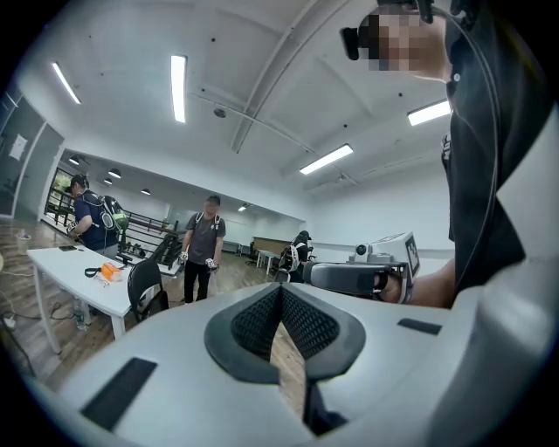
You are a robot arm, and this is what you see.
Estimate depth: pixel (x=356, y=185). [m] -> around 3.10 m
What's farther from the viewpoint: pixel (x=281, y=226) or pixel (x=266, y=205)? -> pixel (x=281, y=226)
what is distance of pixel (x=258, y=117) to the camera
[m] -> around 2.04 m
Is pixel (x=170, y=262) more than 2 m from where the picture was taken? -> yes
